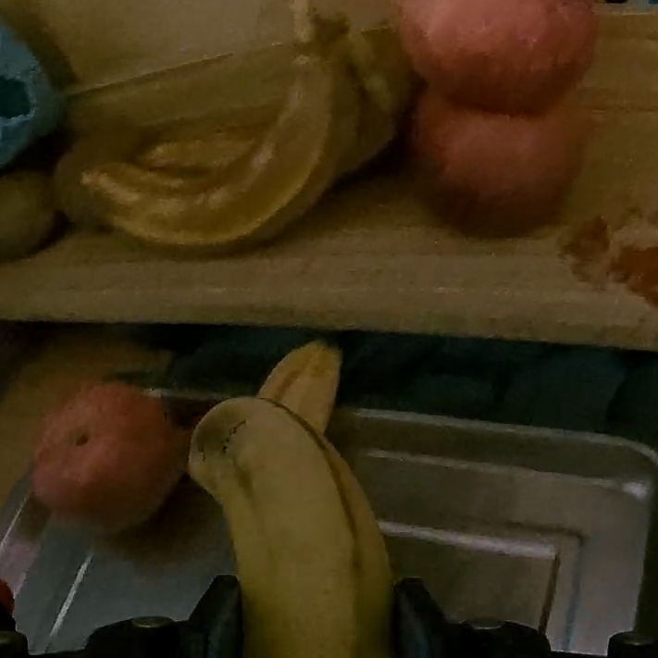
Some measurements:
- If air were blown at the apple from the photo's middle outward, which way would the apple be pushed, right or left? Format: JSON
- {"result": "left"}
- If this image were displayed mirrored, would the part of the tray at 617,514 show up on the right or left half? Format: JSON
- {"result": "left"}
- If the tray at 617,514 slid sideways at a constant speed, which way, right or left, would get it out of the photo later? Format: JSON
- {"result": "left"}
- Gust hitting the apple on its centre-facing side: would it move right or left in the photo? Format: JSON
- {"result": "left"}
